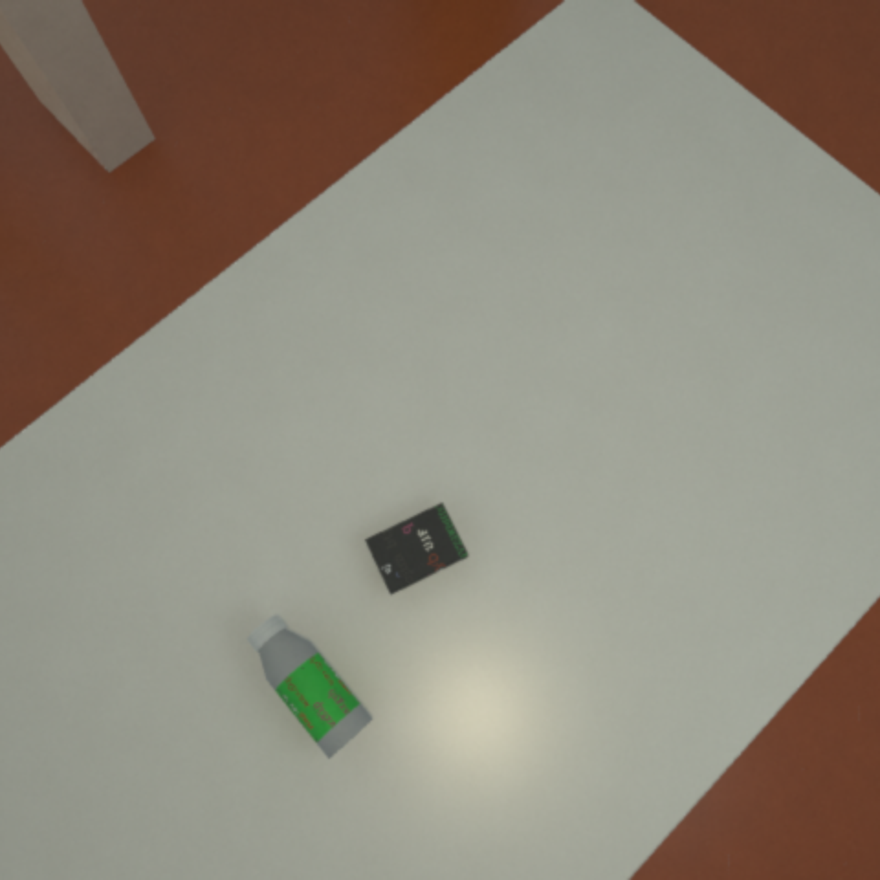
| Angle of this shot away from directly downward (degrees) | 16 |
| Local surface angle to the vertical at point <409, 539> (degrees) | 90 |
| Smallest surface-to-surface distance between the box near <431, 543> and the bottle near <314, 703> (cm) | 7.3 |
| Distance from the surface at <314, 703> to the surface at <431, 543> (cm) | 15.6 |
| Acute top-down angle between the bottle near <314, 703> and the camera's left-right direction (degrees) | 48 |
